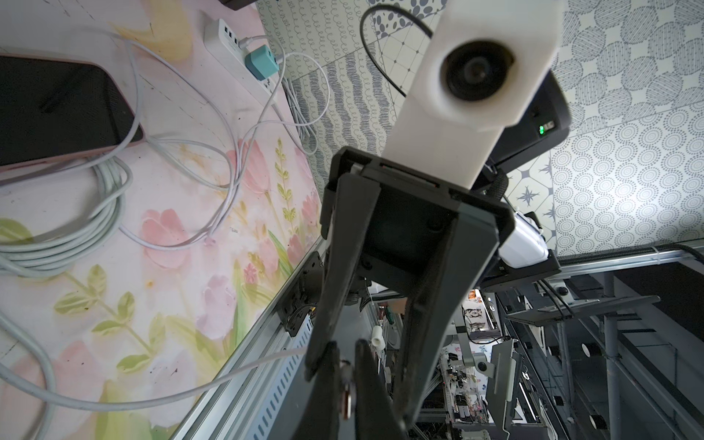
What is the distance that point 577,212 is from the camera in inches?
25.05

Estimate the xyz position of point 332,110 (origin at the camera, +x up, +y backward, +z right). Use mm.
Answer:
(280, -709, -44)

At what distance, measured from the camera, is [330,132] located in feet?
2.392

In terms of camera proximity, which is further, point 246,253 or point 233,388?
point 246,253

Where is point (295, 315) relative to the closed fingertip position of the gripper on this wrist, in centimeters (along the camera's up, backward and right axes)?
(-12.6, -36.4, -9.7)

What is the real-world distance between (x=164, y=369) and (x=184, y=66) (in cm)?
37.1

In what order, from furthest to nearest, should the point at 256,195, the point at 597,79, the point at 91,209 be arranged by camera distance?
the point at 597,79 → the point at 256,195 → the point at 91,209

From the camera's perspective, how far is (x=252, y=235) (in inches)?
16.56

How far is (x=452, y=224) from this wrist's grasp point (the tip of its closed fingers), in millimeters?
71

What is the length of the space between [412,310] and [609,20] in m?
0.758

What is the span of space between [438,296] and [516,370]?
64.8 cm

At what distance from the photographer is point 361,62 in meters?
0.651

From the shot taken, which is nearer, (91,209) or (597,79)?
(91,209)

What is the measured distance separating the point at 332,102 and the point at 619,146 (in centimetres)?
70.1

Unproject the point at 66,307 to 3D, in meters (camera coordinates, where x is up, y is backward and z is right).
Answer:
(-0.070, -0.199, -0.227)

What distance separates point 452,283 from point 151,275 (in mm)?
300

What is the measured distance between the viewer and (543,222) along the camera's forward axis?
2.179 feet

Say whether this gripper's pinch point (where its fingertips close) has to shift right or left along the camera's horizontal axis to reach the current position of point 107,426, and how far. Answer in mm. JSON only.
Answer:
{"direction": "left", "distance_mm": 201}

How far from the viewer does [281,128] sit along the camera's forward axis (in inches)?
23.44

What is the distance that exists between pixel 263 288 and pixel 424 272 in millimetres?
347

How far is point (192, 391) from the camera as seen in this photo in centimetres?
27.0

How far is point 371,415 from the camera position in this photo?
0.200 ft

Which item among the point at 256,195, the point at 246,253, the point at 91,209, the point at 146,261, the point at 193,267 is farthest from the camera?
the point at 256,195

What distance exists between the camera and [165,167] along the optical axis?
0.989 ft

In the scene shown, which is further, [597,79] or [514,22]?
[597,79]

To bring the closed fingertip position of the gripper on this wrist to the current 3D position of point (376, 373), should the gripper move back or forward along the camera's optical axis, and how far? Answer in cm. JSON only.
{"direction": "back", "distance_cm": 2.0}

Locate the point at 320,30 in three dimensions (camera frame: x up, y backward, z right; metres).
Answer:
(0.454, -0.652, -0.071)
